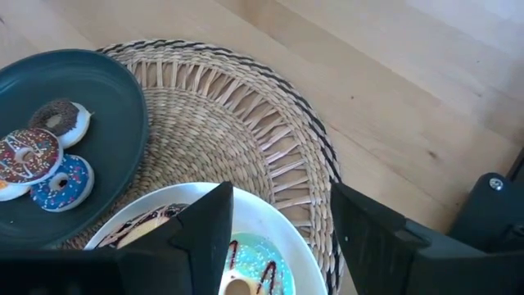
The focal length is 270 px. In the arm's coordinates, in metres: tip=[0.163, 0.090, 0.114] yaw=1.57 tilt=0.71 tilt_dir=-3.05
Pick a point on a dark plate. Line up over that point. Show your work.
Dark plate: pixel (99, 90)
Spot straight below the gripper: (285, 216)
Gap right in the picture ≈ -0.187 m
Gap up in the picture ≈ 0.125 m
Picture right, in the arm's axes = (cos(yaw), sin(yaw)) = (cos(1.57), sin(1.57)) = (0.001, 1.000)
Picture up, in the arm's axes = (-sin(yaw), cos(yaw)) = (-1.000, 0.001)
Move = gap right × picture right + gap up × picture up = -0.187 × (0.001, 1.000) + 0.125 × (-1.000, 0.001) = (-0.125, -0.187) m
Target = tip + move = (0.163, 0.090) + (-0.125, -0.187) = (0.038, -0.097) m
Distance to move = √((-0.125)² + (-0.187)²) = 0.225 m
Lined up before moving (within 0.02 m)? 0.225 ≥ 0.02, so no
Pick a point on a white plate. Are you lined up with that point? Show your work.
White plate: pixel (286, 238)
Spot straight below the gripper: (285, 216)
Gap right in the picture ≈ 0.000 m
Gap up in the picture ≈ -0.016 m
Picture right, in the arm's axes = (cos(yaw), sin(yaw)) = (cos(1.57), sin(1.57)) = (0.001, 1.000)
Picture up, in the arm's axes = (-sin(yaw), cos(yaw)) = (-1.000, 0.001)
Move = gap right × picture right + gap up × picture up = 0.000 × (0.001, 1.000) + (-0.016) × (-1.000, 0.001) = (0.016, 0.000) m
Target = tip + move = (0.163, 0.090) + (0.016, 0.000) = (0.179, 0.090) m
Distance to move = √(0.016² + 0.000²) = 0.016 m
Lined up (within 0.02 m)? 0.016 < 0.02, so yes
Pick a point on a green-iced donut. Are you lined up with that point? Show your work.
Green-iced donut: pixel (249, 266)
Spot straight below the gripper: (285, 216)
Gap right in the picture ≈ -0.027 m
Gap up in the picture ≈ -0.035 m
Picture right, in the arm's axes = (cos(yaw), sin(yaw)) = (cos(1.57), sin(1.57)) = (0.001, 1.000)
Picture up, in the arm's axes = (-sin(yaw), cos(yaw)) = (-1.000, 0.001)
Move = gap right × picture right + gap up × picture up = -0.027 × (0.001, 1.000) + (-0.035) × (-1.000, 0.001) = (0.035, -0.027) m
Target = tip + move = (0.163, 0.090) + (0.035, -0.027) = (0.198, 0.063) m
Distance to move = √(0.035² + (-0.027)²) = 0.044 m
Lined up (within 0.02 m)? 0.044 ≥ 0.02, so no
